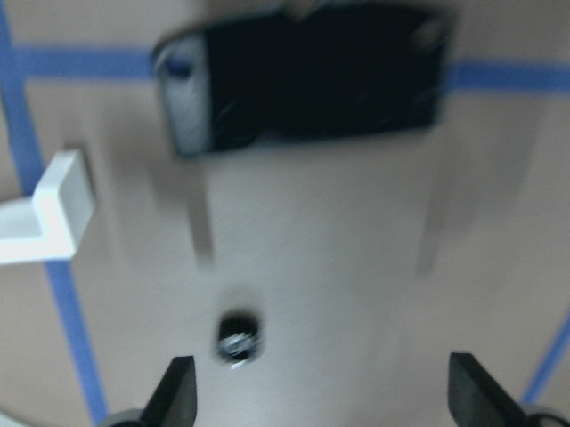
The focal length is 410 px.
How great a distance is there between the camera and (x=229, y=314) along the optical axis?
0.234 m

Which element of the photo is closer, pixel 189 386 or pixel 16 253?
pixel 189 386

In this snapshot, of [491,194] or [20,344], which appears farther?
[20,344]

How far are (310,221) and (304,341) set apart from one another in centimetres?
8.1

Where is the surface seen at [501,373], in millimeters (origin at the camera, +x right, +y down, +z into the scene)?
(141, 106, 271)

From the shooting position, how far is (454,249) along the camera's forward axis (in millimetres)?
224

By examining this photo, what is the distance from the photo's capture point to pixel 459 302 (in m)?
0.241

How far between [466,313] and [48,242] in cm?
22.5

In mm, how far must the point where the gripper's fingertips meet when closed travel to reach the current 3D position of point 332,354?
99

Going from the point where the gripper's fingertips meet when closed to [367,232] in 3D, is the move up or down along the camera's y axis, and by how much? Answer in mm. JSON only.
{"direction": "up", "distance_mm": 48}

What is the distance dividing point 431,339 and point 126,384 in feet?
0.621

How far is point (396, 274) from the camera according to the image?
9.01 inches

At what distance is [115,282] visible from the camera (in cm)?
21.7

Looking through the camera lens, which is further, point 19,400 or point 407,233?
point 19,400

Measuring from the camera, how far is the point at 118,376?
0.248 metres

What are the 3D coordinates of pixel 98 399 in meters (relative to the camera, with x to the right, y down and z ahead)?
(-0.118, 0.116, 0.255)

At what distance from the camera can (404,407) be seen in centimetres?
28.1

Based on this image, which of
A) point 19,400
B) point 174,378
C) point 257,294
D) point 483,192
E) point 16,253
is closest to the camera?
point 174,378

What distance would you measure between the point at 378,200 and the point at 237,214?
0.234 feet

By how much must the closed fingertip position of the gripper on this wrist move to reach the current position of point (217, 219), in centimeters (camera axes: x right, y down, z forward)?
(-4.7, -5.5, 4.4)

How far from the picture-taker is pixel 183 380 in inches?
5.10

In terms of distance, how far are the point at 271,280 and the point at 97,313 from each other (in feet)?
0.317

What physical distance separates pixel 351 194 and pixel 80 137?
5.02 inches

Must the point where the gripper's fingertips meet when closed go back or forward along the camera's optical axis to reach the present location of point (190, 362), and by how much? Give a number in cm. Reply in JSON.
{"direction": "back", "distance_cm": 2.1}

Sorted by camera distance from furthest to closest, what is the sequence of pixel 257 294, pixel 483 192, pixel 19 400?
pixel 19 400 > pixel 257 294 > pixel 483 192

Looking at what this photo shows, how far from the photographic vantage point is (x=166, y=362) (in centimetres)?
24.6

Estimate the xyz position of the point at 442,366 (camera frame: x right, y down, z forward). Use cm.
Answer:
(9.9, 10.0, 26.5)
